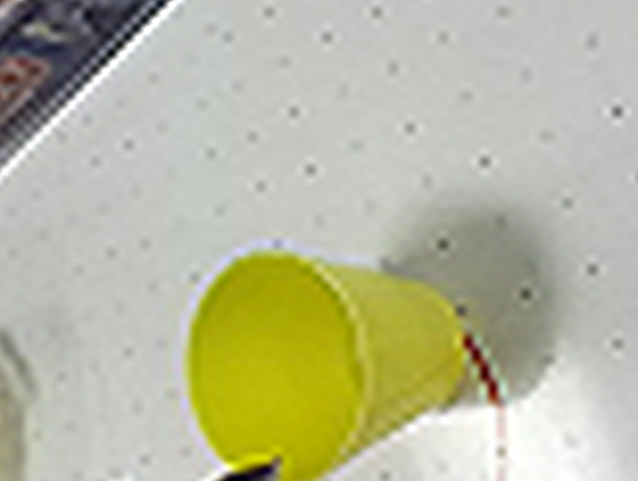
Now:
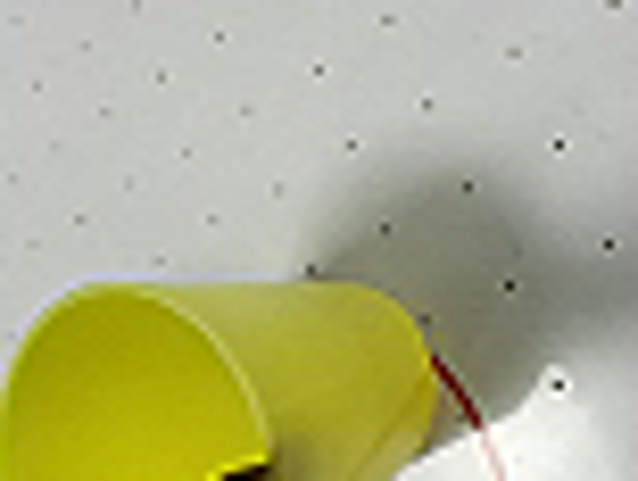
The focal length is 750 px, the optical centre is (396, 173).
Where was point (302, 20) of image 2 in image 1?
[403, 91]
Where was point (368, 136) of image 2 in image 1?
[439, 178]
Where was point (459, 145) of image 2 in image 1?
[502, 193]
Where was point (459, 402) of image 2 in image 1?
[480, 370]
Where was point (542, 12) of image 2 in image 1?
[569, 111]
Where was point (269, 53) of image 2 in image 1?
[376, 110]
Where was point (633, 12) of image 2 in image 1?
[630, 121]
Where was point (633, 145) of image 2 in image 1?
[618, 209]
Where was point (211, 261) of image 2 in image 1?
[316, 251]
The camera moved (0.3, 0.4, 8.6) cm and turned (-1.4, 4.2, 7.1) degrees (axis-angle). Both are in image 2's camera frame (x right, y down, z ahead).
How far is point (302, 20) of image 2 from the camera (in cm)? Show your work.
In image 1: (403, 91)
Lens distortion: small
With the camera's turn undone = (403, 91) rotated by (1.4, -4.2, -7.1) degrees = (337, 75)
Disparity in y = 75 - 20 = 55 px
Pixels from centre = 75 - 173 = -98 px
Depth = (focal length * move down - pixels from centre * move ahead) / disparity = (750 * 0.4 - (-98) * 8.6) / 55 = (300 - (-842.8)) / 55 = 1142.8 / 55 = 20.8 cm
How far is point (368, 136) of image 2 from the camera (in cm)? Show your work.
In image 1: (439, 178)
Lens distortion: small
With the camera's turn undone = (439, 178) rotated by (1.4, -4.2, -7.1) degrees = (383, 158)
Disparity in y = 158 - 136 = 22 px
Pixels from centre = 158 - 173 = -15 px
Depth = (focal length * move down - pixels from centre * move ahead) / disparity = (750 * 0.4 - (-15) * 8.6) / 22 = (300 - (-129)) / 22 = 429 / 22 = 19.5 cm
